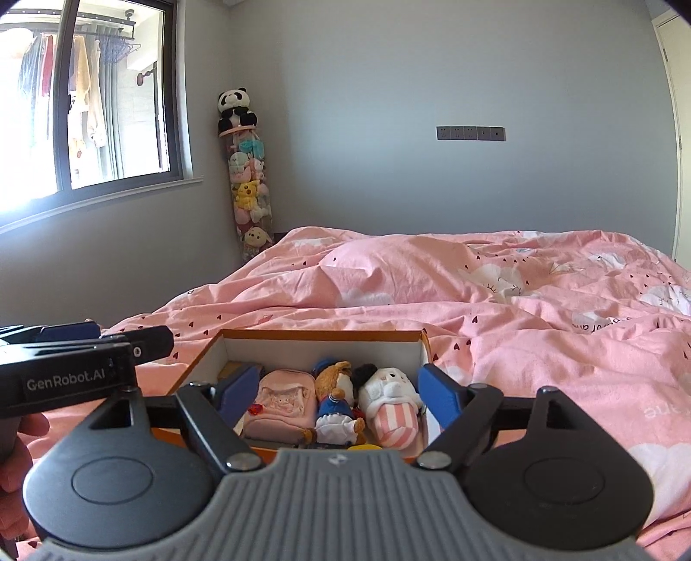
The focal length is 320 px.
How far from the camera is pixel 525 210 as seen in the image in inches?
69.70

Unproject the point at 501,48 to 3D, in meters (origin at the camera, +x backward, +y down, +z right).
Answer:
(-1.438, -1.552, 1.026)

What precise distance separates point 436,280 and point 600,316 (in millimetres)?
392

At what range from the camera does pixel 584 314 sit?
0.54m

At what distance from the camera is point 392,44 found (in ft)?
5.40

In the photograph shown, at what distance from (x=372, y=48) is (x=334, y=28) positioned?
0.33 metres

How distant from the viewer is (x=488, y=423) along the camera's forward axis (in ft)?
0.24

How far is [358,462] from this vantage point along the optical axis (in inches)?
2.21

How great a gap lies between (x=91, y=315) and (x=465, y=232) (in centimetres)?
216.9

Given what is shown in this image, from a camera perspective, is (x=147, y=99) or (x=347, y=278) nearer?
(x=347, y=278)

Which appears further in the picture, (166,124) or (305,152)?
(305,152)

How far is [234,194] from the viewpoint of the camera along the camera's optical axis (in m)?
2.09

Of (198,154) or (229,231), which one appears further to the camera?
(229,231)

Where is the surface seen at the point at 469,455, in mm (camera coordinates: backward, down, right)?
(-60, 36, 28)

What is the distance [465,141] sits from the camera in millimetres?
1754

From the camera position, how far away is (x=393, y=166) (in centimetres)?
195.1

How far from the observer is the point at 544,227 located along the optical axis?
1765mm

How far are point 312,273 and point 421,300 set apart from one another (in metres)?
0.27

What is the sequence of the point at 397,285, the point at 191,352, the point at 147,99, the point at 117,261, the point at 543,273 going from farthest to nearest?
the point at 147,99, the point at 117,261, the point at 543,273, the point at 397,285, the point at 191,352

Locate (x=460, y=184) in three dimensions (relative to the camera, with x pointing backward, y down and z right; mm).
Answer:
(-1856, -673, 752)

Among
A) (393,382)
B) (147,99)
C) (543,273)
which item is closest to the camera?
(393,382)

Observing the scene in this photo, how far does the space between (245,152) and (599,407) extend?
2.24 m

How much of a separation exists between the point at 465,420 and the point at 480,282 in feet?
2.36
